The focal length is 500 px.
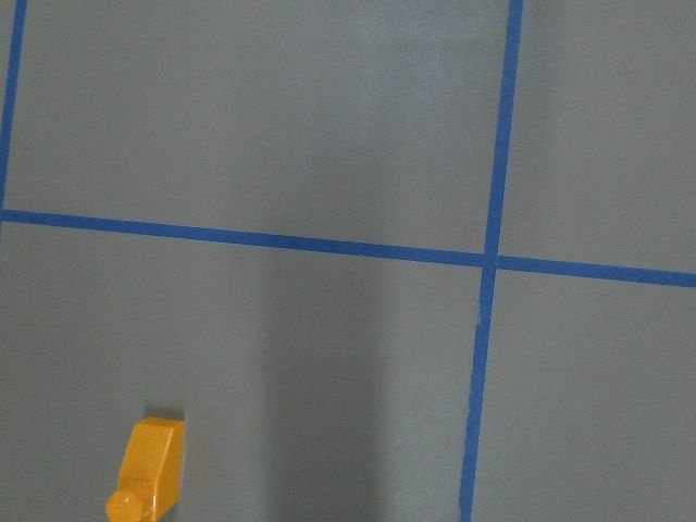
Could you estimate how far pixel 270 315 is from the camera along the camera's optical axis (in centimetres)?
39.0

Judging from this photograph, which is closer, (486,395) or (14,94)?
(486,395)

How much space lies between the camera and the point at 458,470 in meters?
0.373

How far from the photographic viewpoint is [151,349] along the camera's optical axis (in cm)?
40.1

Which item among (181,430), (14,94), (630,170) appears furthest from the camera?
(14,94)

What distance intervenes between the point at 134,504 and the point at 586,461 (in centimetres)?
32.1

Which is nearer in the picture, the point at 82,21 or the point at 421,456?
the point at 421,456

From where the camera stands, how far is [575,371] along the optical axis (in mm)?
365

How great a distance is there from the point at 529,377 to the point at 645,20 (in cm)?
27.2

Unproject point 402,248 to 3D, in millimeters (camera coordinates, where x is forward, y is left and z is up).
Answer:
(379, -40, 8)

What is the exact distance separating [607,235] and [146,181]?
354 mm

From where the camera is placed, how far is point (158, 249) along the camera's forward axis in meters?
0.401

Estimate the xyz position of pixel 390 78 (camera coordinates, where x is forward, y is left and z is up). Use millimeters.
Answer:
(381, -31, 137)

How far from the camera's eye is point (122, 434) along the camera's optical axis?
0.403 m

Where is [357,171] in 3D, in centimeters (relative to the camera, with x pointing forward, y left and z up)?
(38.4, -0.6, 6.7)

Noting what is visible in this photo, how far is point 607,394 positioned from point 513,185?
165 mm

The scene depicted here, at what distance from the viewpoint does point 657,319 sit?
35.9 cm

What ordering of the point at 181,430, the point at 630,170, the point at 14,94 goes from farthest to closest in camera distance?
1. the point at 14,94
2. the point at 181,430
3. the point at 630,170

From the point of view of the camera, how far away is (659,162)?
35.9 centimetres

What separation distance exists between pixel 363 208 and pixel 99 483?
0.306 meters

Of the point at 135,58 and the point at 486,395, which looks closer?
the point at 486,395

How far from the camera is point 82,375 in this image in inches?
16.03

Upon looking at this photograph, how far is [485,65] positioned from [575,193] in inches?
4.53
